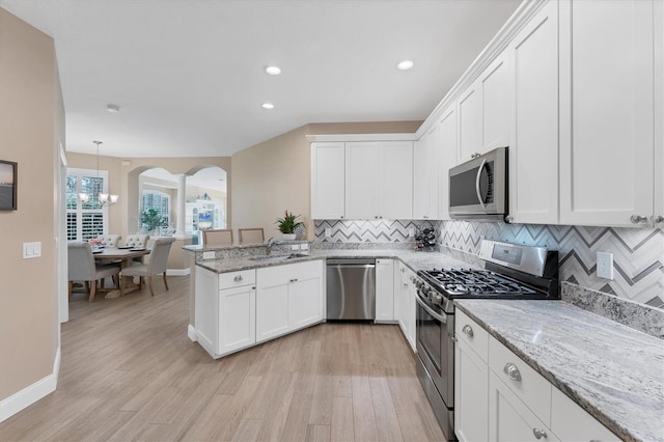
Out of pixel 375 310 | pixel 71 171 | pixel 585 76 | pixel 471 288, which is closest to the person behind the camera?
pixel 585 76

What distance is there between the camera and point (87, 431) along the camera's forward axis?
1.81 meters

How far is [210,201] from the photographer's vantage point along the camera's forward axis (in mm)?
11898

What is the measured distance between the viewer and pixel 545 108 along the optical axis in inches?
53.7

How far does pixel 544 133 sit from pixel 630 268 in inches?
28.6

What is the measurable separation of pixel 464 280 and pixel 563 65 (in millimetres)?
1334

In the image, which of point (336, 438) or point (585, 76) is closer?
point (585, 76)

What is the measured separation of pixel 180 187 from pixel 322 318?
5156 millimetres

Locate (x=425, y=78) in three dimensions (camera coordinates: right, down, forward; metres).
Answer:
(0.98, -1.49, 2.90)

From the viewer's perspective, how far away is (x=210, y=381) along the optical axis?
92.7 inches

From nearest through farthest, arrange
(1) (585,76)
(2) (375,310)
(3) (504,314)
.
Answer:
1. (1) (585,76)
2. (3) (504,314)
3. (2) (375,310)

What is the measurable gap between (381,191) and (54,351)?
12.1ft

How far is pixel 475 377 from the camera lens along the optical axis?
4.62ft

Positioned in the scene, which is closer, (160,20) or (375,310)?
(160,20)

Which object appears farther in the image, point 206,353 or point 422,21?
point 206,353

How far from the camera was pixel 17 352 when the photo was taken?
2010 millimetres

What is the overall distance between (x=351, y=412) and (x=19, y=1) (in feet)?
12.0

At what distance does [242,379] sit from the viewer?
238cm

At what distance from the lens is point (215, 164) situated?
6488 millimetres

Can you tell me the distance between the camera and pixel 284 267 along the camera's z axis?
10.2ft

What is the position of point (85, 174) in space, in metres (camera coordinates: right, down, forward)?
(-5.43, -1.02, 6.11)

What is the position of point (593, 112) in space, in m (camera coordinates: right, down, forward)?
(1.05, -0.43, 1.11)

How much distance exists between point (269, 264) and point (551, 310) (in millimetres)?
2347
